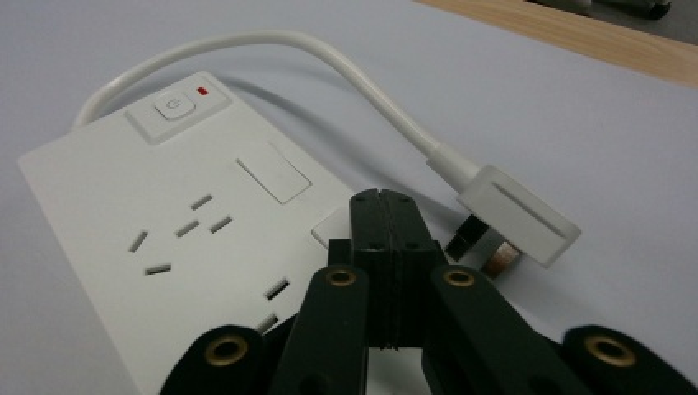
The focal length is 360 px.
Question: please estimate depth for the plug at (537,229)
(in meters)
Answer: 0.109m

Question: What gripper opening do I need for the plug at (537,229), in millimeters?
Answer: 16mm

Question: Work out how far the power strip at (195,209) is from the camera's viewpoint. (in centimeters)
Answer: 12.2cm

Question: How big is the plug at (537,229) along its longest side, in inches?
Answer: 2.1in

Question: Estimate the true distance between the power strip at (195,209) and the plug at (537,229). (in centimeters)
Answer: 11.1cm

